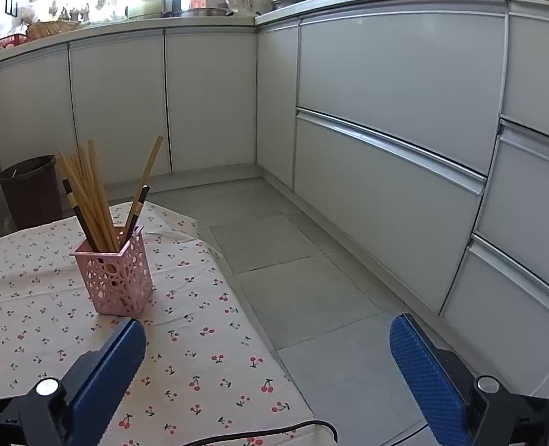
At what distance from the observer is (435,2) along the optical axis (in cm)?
44.4

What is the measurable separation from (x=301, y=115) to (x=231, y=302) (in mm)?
797

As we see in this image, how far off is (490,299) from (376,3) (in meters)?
0.684

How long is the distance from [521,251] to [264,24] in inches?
47.37

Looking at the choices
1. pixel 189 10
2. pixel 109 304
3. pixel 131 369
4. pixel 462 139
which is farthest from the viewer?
pixel 189 10

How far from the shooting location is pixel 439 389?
7.1cm

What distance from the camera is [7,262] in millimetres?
443

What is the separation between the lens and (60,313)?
36.1 cm

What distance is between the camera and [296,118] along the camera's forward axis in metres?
1.071

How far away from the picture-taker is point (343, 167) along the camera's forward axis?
871 mm

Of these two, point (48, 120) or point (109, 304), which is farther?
point (48, 120)

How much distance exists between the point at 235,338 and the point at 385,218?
1.732 feet

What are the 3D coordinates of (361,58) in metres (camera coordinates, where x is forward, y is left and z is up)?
(0.695, -0.219, 0.412)

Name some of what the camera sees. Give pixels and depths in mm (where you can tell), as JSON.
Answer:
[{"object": "thin black cable", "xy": [221, 439]}, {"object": "grey tiled floor", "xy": [300, 285], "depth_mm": 851}]

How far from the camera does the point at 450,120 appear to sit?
508 millimetres

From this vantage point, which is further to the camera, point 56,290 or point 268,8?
point 268,8

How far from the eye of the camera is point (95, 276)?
340 mm

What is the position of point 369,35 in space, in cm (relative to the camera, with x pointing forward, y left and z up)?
(64.0, -23.0, 45.3)
